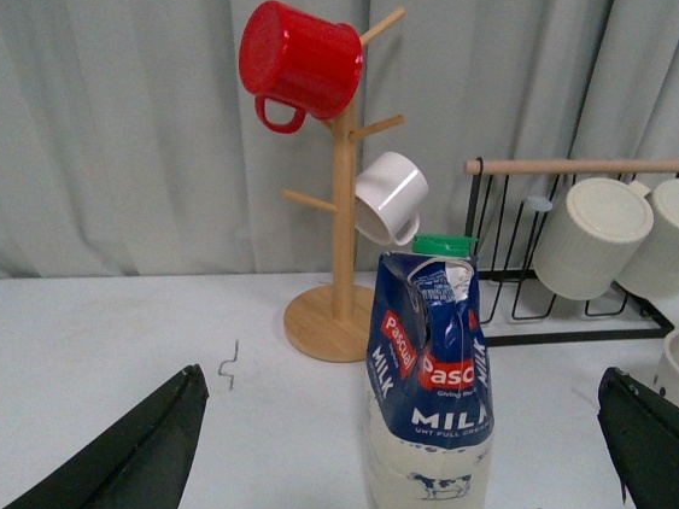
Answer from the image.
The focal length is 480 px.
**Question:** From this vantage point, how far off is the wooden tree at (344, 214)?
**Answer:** The camera is 0.443 meters from the wooden tree at (344, 214).

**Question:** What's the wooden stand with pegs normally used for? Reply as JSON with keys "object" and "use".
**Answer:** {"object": "wooden stand with pegs", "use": "hanging mugs by their handles"}

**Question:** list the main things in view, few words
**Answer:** mugs, wooden mug stand, milk container, black wire rack, grey curtain

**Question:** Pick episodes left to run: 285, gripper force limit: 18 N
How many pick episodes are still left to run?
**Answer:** There are 285 pick episodes left to run.

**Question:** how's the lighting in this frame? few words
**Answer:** soft, even, fairly bright

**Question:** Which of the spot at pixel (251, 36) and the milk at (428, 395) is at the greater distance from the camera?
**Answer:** I think the spot at pixel (251, 36).

